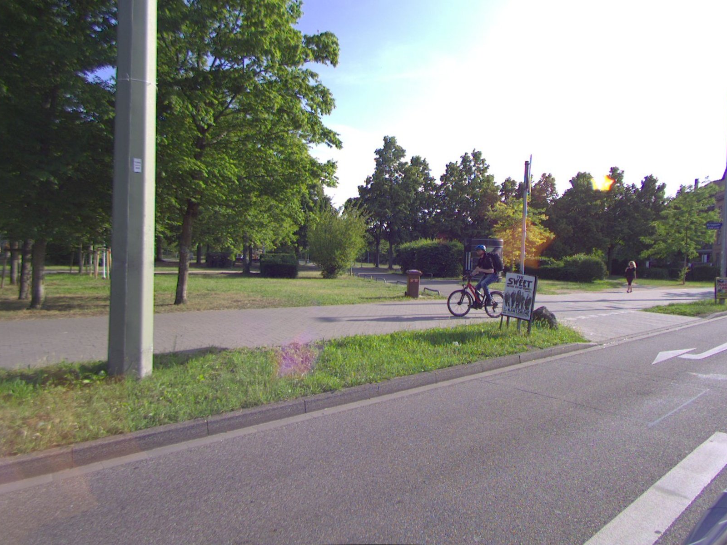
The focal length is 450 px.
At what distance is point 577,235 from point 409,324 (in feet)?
168

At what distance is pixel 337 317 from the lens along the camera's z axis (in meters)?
9.85

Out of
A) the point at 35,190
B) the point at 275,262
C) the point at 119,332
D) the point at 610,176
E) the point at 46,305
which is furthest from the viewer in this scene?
the point at 610,176

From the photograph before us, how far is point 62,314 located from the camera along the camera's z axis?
28.9 ft

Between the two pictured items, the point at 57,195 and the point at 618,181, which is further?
the point at 618,181

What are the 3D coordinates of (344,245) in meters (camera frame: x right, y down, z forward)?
(-1.17, -1.65, 28.40)

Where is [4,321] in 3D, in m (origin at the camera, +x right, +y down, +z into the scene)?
(-6.08, 0.79, 7.82)

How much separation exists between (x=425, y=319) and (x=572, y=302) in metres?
8.31

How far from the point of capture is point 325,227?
2842 cm

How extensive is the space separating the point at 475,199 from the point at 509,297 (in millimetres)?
43650

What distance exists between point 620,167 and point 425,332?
190ft

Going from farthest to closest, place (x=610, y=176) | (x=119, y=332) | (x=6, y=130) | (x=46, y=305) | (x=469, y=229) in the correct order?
(x=610, y=176) > (x=469, y=229) > (x=46, y=305) > (x=6, y=130) > (x=119, y=332)

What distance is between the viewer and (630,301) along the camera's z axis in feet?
56.7

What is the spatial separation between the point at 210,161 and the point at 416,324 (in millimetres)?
5726

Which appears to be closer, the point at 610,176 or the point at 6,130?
the point at 6,130

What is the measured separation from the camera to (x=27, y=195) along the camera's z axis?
9.47 metres

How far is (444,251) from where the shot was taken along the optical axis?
105 feet

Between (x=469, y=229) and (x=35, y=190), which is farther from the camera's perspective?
(x=469, y=229)

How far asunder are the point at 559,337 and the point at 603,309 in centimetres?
673

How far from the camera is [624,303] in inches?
643

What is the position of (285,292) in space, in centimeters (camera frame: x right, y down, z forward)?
(-265, 64, 1544)

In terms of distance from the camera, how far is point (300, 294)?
14.7 metres

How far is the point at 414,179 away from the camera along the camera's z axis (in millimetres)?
49169
